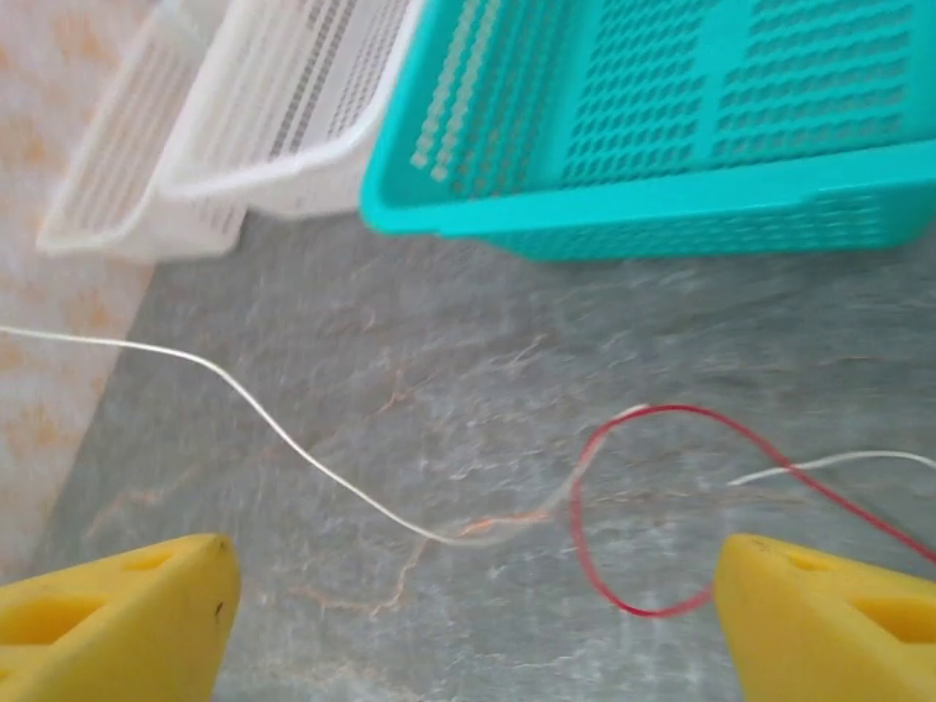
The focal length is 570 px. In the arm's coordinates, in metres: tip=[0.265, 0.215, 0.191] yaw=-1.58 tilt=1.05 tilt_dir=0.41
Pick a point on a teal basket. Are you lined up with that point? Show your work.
Teal basket: pixel (557, 130)
Going straight down, the gripper lands at: (734, 602)
Offset right in the picture ≈ -0.051 m
Offset up in the picture ≈ 0.276 m
Picture right, in the arm's axes = (cos(yaw), sin(yaw)) = (cos(-1.58), sin(-1.58)) = (-0.009, -1.000)
Picture up, in the arm's axes = (-sin(yaw), cos(yaw)) = (1.000, -0.009)
Move = offset right * picture right + offset up * picture up = -0.051 * (-0.009, -1.000) + 0.276 * (1.000, -0.009) = (0.276, 0.049) m
Goal = tip + move = (0.265, 0.215) + (0.276, 0.049) = (0.541, 0.264) m
Length of the move = sqrt(0.276^2 + 0.049^2) = 0.280 m
Lined up (within 0.02 m)? 0.280 >= 0.02, so no
